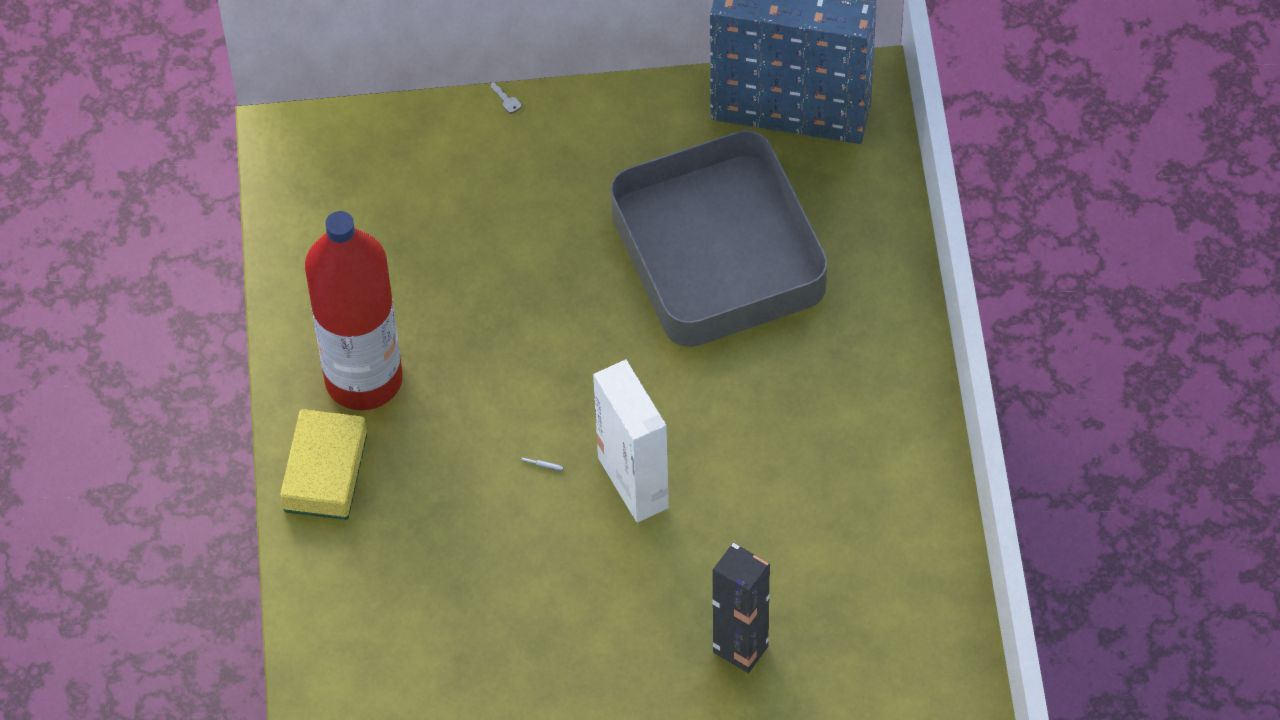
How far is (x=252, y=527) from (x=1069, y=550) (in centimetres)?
108.2

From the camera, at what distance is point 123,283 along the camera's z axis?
5297 mm

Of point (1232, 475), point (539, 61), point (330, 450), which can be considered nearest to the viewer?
point (330, 450)

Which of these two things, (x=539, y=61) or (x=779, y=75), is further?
(x=539, y=61)

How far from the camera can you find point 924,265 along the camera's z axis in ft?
14.304

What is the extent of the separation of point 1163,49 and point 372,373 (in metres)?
1.696

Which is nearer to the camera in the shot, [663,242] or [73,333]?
[663,242]

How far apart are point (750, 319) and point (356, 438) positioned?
0.465 m

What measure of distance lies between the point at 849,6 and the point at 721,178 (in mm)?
266

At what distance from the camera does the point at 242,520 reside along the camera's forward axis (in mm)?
5095

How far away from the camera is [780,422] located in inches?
167.50

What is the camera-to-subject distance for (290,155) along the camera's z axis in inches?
175.49

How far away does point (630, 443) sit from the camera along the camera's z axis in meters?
4.057

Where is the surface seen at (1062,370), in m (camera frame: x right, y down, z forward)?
(0.573, 0.014, 5.192)

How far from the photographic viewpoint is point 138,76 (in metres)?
5.482

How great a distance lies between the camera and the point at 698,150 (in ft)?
14.431

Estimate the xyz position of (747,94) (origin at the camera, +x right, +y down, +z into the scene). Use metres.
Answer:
(0.124, -0.306, 4.413)
